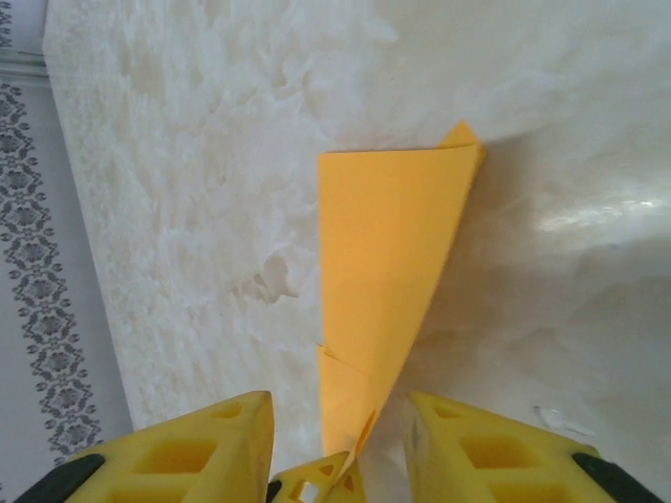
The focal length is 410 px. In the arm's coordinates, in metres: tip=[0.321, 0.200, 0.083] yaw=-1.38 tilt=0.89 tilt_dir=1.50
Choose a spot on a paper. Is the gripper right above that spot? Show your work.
Paper: pixel (390, 204)
Spot straight below the gripper: (502, 324)
Error right in the picture ≈ -0.049 m
Error up in the picture ≈ 0.037 m
Picture right, in the arm's axes = (cos(yaw), sin(yaw)) = (cos(-1.38), sin(-1.38)) = (0.190, -0.982)
Picture up, in the arm's axes = (-sin(yaw), cos(yaw)) = (0.982, 0.190)
Move = error right * picture right + error up * picture up = -0.049 * (0.190, -0.982) + 0.037 * (0.982, 0.190) = (0.027, 0.055) m
New position = tip + move = (0.321, 0.200) + (0.027, 0.055) = (0.348, 0.255) m
Length of the move = sqrt(0.027^2 + 0.055^2) = 0.061 m
Lined up (within 0.02 m)? 0.061 >= 0.02, so no
